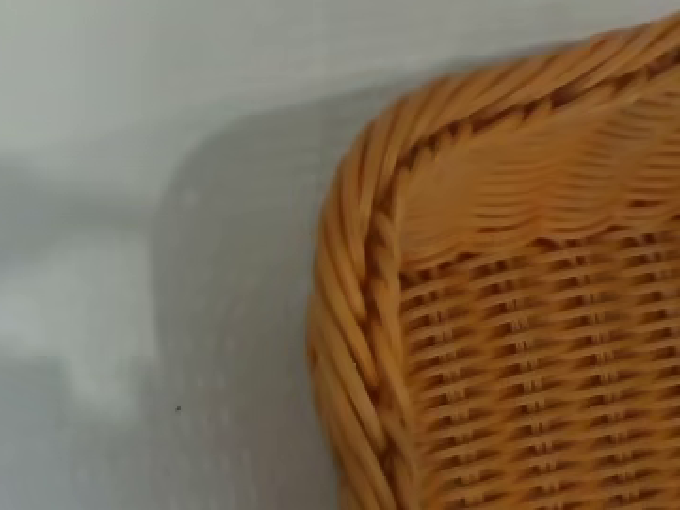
is the camera less than 20 cm away from the basket seen at (590, 328)
(Y/N) -> N
Please tell me the depth of pixel (266, 119) as seen from the camera. Answer in centimetres. -> about 26.5 cm
What's the distance to pixel (206, 72) from the camera position (centimetres)? -> about 26.1 cm
Please estimate how far pixel (185, 102) lies from the basket seen at (590, 328). Answer in centimetres. -> about 10.9 cm
Estimate the distance from the camera to pixel (172, 79). Answer in centimetres. -> about 25.8 cm
How far from the camera would you say pixel (44, 409) is (centimetres)? -> about 24.0 cm
